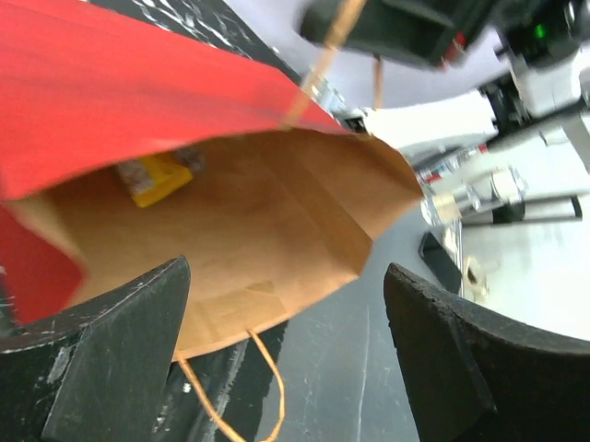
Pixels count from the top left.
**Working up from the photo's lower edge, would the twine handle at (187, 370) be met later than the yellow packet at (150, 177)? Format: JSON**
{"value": "no"}

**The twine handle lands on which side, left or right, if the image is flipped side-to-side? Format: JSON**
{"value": "right"}

